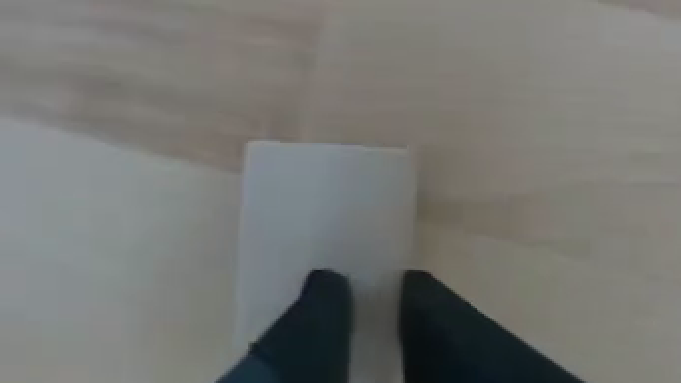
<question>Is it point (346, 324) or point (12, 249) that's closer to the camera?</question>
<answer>point (346, 324)</answer>
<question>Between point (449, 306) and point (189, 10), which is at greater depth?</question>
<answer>point (189, 10)</answer>
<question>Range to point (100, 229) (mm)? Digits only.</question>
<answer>139</answer>
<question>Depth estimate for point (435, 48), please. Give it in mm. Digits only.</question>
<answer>129</answer>
